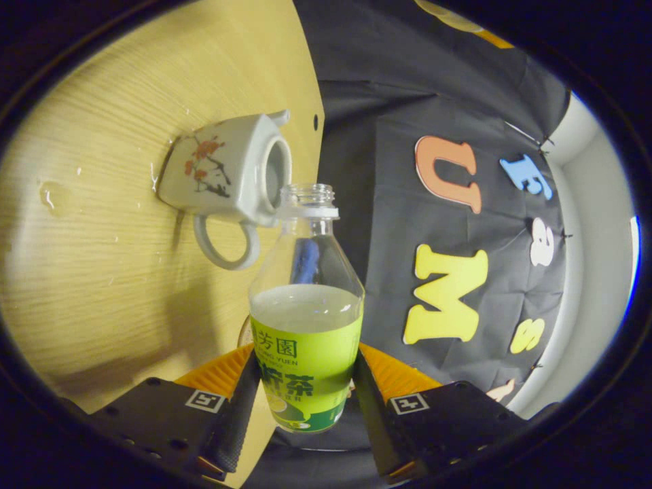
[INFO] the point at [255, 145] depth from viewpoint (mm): 88
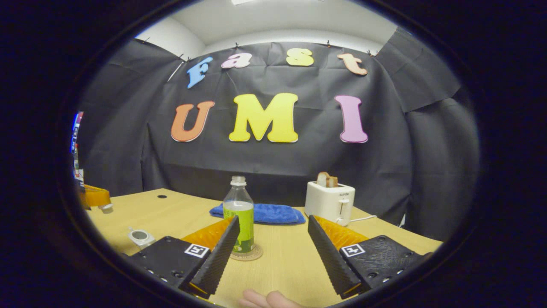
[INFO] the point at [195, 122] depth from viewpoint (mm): 724
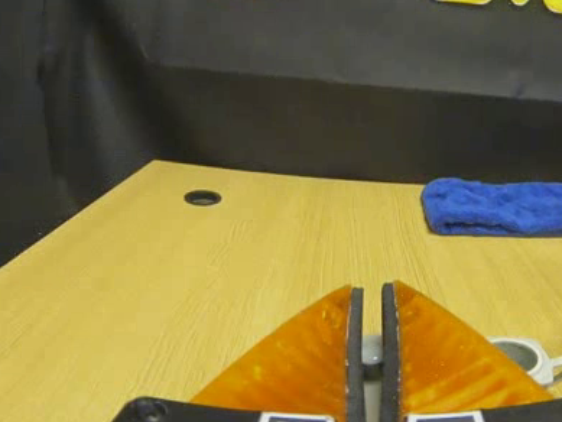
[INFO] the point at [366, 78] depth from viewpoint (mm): 663
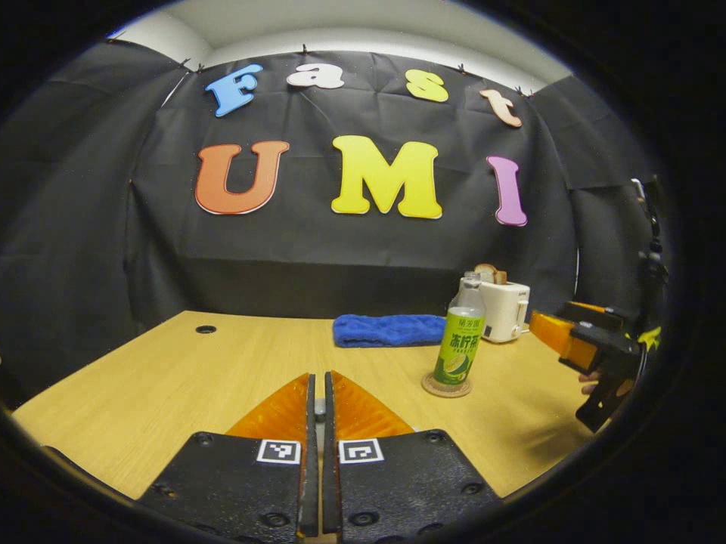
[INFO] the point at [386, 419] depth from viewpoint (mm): 90
